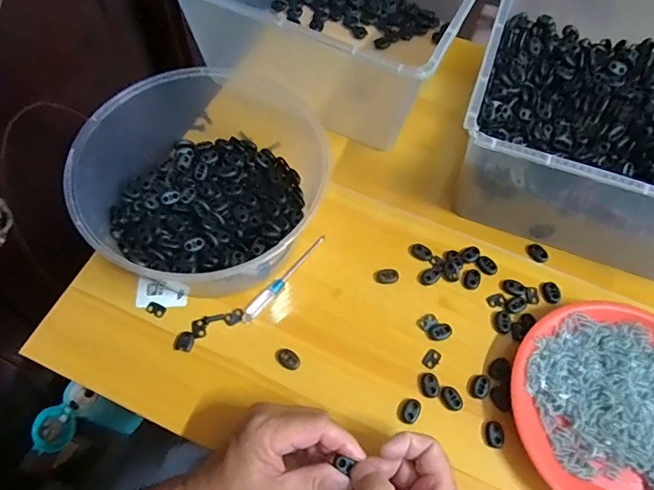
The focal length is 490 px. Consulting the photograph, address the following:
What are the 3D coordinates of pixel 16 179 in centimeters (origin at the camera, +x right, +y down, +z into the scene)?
(-32.2, -6.8, 50.1)

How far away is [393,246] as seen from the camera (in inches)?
20.38

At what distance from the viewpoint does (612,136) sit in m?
0.542

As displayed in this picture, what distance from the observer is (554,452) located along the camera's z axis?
0.424 m

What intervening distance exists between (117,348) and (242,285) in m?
0.126

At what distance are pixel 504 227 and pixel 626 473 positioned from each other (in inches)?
10.01

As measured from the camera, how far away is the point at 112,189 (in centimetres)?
48.7

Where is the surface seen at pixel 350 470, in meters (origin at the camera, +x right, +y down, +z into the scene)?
(0.017, 0.166, 0.361)

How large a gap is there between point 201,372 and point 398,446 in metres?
0.186

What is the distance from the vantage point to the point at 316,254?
50.5 cm

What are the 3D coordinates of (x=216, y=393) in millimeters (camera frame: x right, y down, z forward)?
(-99, 133, 437)

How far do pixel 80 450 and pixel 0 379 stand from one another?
0.838ft

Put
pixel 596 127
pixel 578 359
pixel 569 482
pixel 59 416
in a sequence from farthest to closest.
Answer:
pixel 59 416, pixel 596 127, pixel 578 359, pixel 569 482

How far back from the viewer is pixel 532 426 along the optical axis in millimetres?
425

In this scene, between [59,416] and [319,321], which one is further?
[59,416]

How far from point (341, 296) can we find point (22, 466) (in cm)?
55.8

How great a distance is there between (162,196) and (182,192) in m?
0.022

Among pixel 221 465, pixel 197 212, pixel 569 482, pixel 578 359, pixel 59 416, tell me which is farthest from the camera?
pixel 59 416

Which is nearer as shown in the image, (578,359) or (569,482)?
(569,482)

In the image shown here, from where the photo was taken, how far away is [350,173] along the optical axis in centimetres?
55.9

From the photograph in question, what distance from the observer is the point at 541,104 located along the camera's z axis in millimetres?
571

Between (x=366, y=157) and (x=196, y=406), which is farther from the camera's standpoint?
(x=366, y=157)

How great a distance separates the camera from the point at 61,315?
456 millimetres
